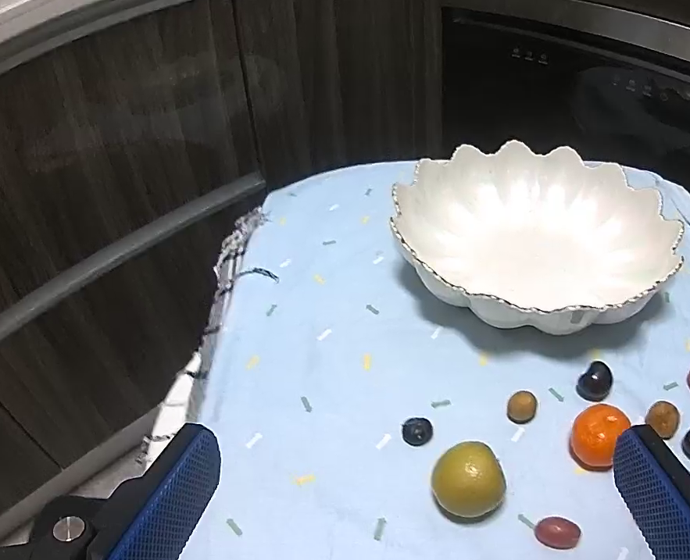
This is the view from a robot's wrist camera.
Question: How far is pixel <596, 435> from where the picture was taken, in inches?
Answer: 10.6 inches

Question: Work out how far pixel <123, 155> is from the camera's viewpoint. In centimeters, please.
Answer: 62.0 centimeters

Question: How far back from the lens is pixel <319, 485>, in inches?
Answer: 12.0 inches

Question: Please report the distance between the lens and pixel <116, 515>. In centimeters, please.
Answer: 7.4 centimeters

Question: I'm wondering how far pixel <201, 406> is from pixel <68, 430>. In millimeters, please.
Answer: 560 millimeters

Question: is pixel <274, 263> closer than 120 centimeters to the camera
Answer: yes

